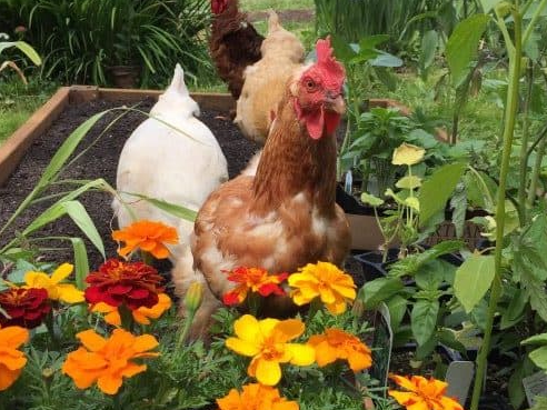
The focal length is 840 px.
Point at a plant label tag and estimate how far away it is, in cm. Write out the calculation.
Location: (381, 346)
Edges: (381, 387), (383, 302)
Span in pixels = √((383 - 381)² + (387 - 302)²) = 85 px
Actual span ≈ 8.4 cm
Depth = focal length · actual span / span in pixels = 840 · 8.4 / 85 = 83.0 cm
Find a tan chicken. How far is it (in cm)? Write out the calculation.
Location: (279, 193)
Edges: (201, 331), (341, 67)
Span in pixels = √((341 - 201)² + (331 - 67)²) = 299 px
Actual span ≈ 32.6 cm
Depth = focal length · actual span / span in pixels = 840 · 32.6 / 299 = 91.6 cm
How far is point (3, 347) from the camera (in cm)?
63.0
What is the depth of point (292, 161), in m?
0.907
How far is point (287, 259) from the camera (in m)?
0.910
